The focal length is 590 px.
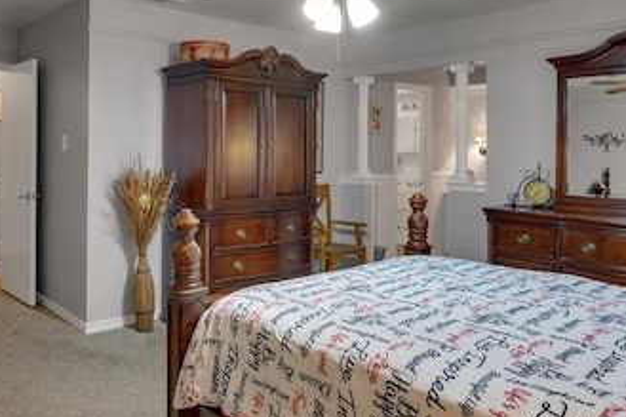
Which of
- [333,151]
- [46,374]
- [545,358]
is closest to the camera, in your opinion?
[545,358]

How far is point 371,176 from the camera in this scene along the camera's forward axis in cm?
586

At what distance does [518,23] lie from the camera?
442 centimetres

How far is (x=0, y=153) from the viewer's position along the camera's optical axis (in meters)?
5.02

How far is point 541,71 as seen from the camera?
4.36 m

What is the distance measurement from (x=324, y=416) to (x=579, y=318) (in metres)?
0.94

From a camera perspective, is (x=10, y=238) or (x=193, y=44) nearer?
(x=193, y=44)

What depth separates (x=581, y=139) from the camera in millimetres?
4210

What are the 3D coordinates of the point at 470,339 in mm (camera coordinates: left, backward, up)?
(-450, -1797, -375)

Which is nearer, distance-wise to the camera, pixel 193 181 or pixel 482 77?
pixel 193 181

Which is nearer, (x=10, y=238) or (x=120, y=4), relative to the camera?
(x=120, y=4)

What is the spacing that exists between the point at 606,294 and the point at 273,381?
140 centimetres

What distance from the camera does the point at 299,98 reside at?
4571mm

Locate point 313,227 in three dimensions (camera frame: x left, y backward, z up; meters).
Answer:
(0.02, -4.75, -0.14)

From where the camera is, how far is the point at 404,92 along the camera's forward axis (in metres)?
6.60

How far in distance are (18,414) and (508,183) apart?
11.8 feet

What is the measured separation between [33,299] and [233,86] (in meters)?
2.35

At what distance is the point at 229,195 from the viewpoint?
4.14m

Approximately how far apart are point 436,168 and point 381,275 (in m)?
4.40

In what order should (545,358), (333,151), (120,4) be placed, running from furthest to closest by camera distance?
(333,151) > (120,4) > (545,358)

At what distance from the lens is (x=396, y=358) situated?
5.40 feet

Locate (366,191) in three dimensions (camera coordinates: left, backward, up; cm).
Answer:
(-50, -579, 18)

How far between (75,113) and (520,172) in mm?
3315
